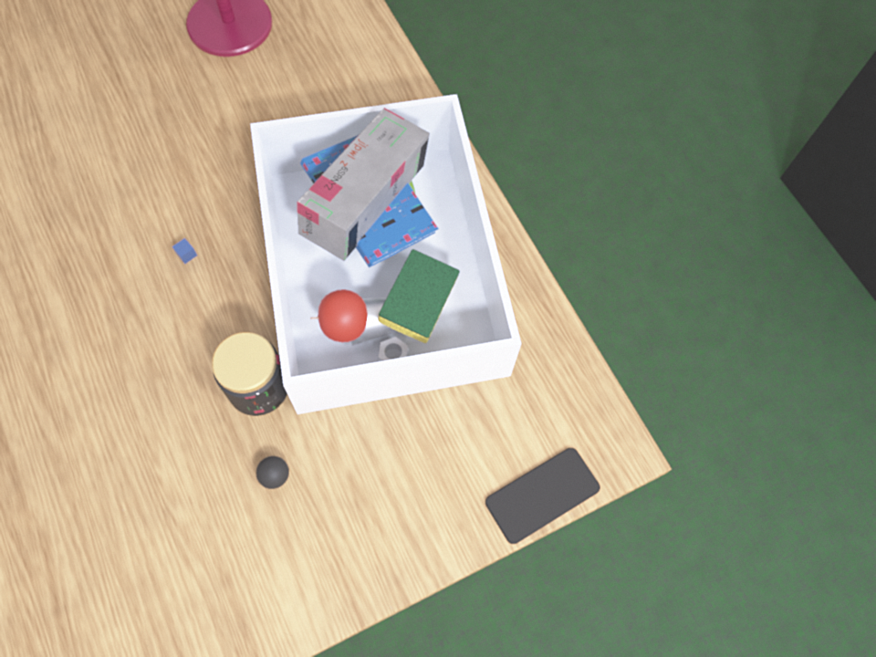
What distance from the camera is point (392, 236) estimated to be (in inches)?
42.03

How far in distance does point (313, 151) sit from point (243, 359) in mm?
369

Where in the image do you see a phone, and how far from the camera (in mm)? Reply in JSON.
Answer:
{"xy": [542, 495], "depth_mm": 1019}

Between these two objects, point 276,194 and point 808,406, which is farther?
point 808,406

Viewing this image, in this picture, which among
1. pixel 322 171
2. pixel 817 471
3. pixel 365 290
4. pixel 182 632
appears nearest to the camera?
pixel 182 632

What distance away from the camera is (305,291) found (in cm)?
113.3

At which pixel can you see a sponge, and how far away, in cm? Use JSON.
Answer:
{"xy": [418, 296], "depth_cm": 104.9}

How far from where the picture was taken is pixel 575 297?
2.133m

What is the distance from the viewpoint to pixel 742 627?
71.13 inches

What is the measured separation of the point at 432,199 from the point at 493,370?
0.306 m

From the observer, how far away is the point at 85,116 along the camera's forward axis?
4.098ft

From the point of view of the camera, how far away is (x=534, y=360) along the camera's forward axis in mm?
1103

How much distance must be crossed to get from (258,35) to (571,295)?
1.138 metres

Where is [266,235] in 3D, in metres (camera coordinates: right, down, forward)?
(-0.228, -0.123, 1.035)

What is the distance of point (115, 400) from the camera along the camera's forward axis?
3.492ft

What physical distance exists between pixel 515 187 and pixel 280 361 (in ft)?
4.612

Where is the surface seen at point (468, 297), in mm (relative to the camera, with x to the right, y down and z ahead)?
(45, -46, 1136)

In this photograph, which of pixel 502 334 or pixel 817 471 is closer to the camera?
pixel 502 334

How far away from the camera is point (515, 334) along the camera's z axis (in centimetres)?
98.8
